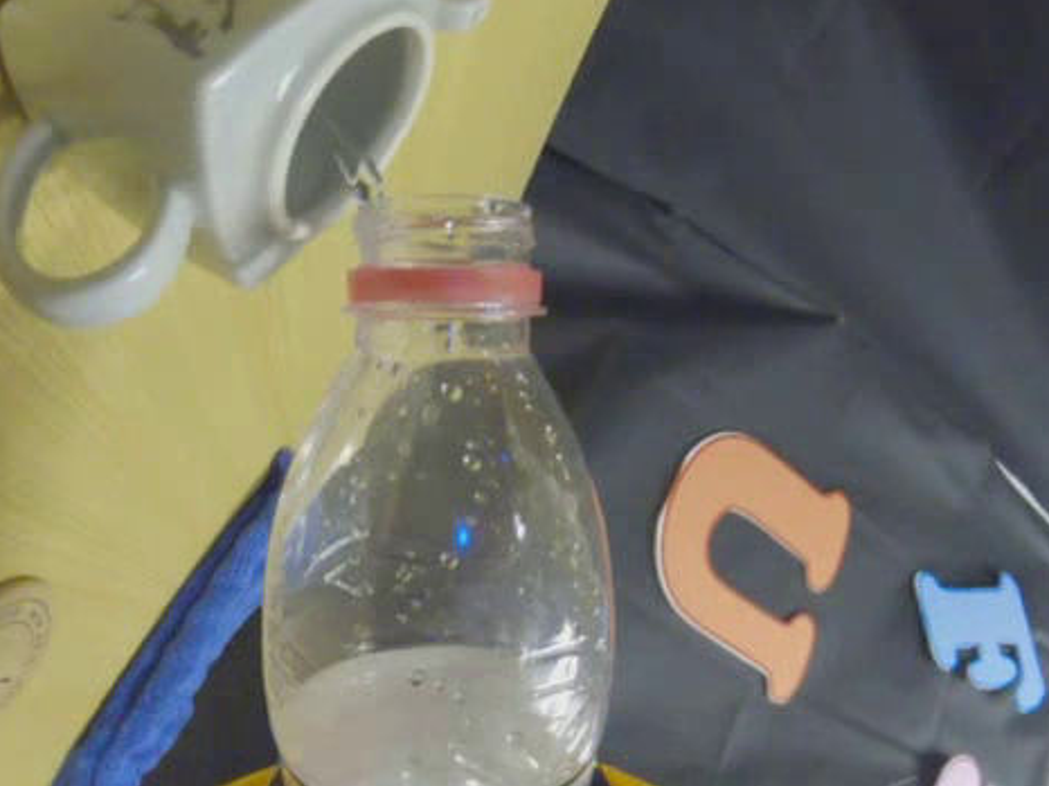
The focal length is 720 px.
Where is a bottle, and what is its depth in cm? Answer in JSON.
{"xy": [433, 627], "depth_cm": 10.0}
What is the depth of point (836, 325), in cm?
108.4
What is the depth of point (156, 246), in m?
0.096
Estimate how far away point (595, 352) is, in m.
0.891
